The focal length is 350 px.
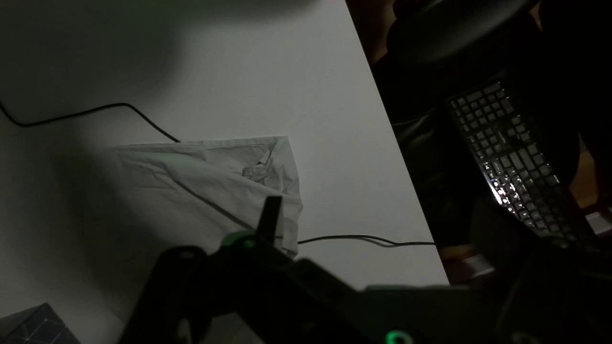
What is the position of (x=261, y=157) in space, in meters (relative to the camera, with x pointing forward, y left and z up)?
(0.526, 0.070, 0.023)

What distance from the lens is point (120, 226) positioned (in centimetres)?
57.6

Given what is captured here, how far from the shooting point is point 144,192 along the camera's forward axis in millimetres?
547

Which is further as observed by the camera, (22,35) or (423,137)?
(423,137)

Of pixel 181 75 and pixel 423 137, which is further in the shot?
pixel 423 137

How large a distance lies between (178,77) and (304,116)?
0.188 metres

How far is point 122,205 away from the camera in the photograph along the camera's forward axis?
22.06 inches

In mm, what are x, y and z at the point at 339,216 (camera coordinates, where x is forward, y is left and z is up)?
(569, -52, -70)

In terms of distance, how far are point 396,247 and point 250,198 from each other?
0.845 feet

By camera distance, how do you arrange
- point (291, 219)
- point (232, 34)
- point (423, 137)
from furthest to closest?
point (423, 137)
point (291, 219)
point (232, 34)

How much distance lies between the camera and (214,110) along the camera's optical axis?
0.513 meters

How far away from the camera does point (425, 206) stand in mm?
855

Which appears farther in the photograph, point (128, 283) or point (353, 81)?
point (128, 283)

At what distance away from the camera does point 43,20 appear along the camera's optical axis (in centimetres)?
47.3

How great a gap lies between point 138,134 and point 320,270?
0.512m

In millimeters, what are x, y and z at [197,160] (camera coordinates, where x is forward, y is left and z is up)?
(525, 165, 19)

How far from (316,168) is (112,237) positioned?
362mm

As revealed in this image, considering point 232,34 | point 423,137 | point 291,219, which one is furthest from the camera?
point 423,137

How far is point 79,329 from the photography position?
0.670 m

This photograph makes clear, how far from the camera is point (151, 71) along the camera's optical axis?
0.496 metres

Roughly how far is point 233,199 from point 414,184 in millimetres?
479

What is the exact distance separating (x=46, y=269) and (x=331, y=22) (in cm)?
63.6

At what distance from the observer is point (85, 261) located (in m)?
0.610
